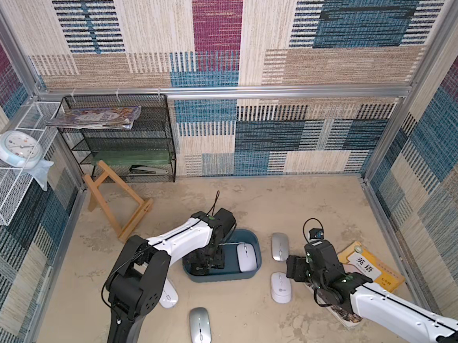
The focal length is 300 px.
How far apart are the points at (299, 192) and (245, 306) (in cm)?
51.7
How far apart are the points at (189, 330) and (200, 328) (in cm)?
3.2
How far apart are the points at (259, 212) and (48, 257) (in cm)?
75.7
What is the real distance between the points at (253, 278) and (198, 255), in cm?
21.8
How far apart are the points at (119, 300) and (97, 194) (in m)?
0.461
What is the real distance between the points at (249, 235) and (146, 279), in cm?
49.8
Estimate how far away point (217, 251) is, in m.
0.894
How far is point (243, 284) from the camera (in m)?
0.939
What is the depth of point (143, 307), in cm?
53.5
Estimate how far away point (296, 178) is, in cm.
123.6
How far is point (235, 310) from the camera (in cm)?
88.5
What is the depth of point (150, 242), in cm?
57.8
